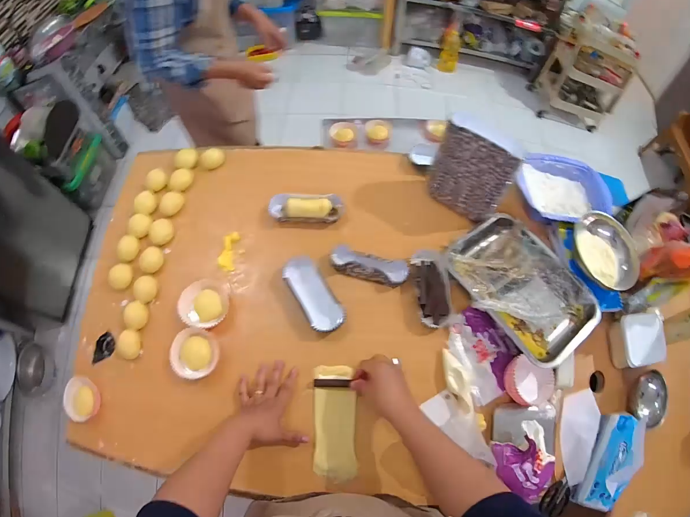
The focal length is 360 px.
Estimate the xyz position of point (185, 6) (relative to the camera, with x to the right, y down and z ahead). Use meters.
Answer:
(-0.335, -0.570, 0.577)

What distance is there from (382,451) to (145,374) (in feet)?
1.499

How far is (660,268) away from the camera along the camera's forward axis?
53.4 centimetres

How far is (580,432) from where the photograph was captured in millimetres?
513

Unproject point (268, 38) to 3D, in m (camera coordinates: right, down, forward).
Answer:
(-0.226, -0.699, 0.943)

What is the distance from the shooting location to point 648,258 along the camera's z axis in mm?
564

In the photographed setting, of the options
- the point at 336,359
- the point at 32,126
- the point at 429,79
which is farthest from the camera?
the point at 429,79

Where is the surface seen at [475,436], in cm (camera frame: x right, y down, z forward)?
(22.1, 28.9, 50.6)

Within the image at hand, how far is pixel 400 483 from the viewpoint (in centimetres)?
52.2

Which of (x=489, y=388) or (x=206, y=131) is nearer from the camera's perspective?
(x=489, y=388)

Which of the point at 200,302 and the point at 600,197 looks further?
the point at 600,197

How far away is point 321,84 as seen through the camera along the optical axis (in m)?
1.882

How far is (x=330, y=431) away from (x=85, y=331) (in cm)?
55.7

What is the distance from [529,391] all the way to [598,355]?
209 millimetres

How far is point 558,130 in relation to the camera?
185.6 centimetres

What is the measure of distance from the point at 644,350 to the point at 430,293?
509 mm

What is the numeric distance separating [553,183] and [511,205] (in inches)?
7.43

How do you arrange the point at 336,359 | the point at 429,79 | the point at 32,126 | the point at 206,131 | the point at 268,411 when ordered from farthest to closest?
the point at 429,79 > the point at 32,126 > the point at 206,131 > the point at 336,359 > the point at 268,411

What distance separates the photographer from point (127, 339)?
23.07 inches

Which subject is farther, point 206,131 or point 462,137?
point 206,131

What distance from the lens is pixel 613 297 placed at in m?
0.568

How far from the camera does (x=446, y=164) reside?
642 mm

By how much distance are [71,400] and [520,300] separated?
2.929 feet
